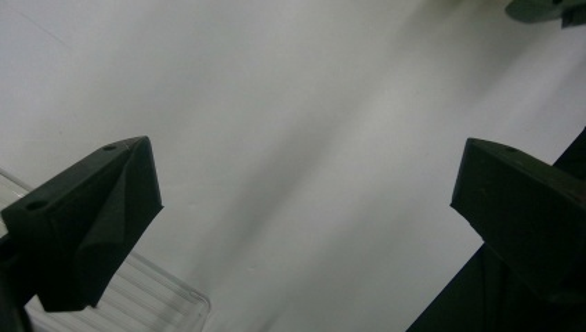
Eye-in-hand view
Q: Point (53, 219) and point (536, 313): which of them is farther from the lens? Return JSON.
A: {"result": "point (536, 313)"}
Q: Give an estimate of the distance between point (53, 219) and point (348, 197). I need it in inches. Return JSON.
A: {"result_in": 6.2}
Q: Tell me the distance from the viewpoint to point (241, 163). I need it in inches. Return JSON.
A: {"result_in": 7.2}
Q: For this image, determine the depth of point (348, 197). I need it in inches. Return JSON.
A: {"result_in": 7.5}
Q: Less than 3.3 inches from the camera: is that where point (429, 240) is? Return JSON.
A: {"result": false}
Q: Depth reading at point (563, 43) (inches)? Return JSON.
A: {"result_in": 7.1}
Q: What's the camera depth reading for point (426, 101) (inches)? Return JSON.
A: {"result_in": 7.2}
